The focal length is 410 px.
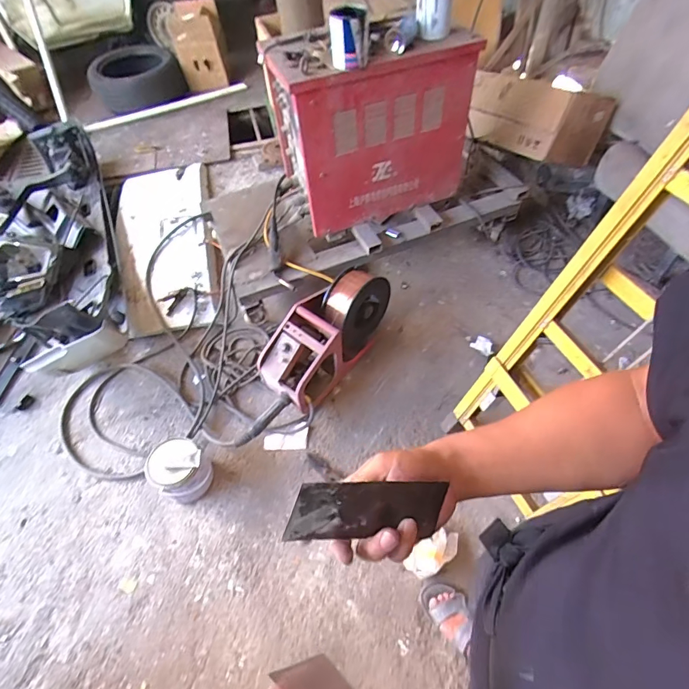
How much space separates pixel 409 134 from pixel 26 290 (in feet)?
5.80

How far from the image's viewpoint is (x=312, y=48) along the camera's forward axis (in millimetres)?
1321

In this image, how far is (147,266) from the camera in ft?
6.38

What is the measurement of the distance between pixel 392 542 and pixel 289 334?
1.03 m

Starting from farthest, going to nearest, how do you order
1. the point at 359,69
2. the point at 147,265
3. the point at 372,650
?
the point at 147,265, the point at 359,69, the point at 372,650

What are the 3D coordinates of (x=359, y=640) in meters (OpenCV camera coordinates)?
(0.040, 0.788, 1.090)

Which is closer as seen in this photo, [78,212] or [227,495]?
[227,495]

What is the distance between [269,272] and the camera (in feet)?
5.26

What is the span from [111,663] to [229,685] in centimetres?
33.8

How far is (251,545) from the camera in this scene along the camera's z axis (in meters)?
1.25

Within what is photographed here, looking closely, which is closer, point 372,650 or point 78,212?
point 372,650

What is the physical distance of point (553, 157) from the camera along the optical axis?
73.82 inches

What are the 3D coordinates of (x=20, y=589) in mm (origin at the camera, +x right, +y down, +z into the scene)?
(-969, 733, 1225)

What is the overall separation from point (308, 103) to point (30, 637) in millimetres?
1733

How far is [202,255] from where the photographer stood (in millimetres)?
1962

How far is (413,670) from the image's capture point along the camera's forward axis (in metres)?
1.05

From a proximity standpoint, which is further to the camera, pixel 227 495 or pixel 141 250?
pixel 141 250

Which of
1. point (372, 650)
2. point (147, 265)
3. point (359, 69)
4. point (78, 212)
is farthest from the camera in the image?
point (78, 212)

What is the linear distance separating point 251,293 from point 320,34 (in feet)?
2.89

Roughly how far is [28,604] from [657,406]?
1.63 metres

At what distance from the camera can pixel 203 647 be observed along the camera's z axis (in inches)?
44.14

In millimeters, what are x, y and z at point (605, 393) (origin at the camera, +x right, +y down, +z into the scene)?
(235, 44, 369)

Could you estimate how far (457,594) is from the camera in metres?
1.11
